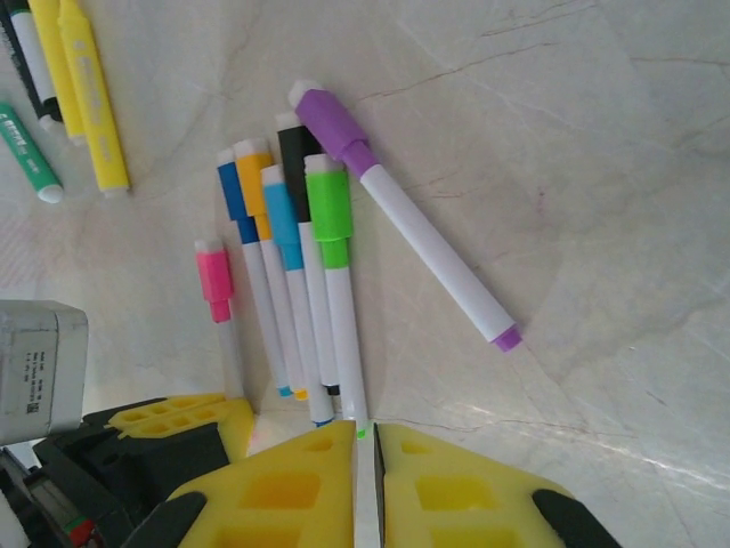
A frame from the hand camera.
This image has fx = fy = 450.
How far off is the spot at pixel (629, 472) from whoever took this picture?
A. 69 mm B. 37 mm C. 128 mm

C

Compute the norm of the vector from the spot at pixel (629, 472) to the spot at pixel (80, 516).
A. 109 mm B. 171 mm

B

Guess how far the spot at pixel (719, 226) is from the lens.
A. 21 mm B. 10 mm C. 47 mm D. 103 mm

D

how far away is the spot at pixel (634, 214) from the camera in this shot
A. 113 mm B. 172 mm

A

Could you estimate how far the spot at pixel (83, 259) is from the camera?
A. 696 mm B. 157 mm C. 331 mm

C

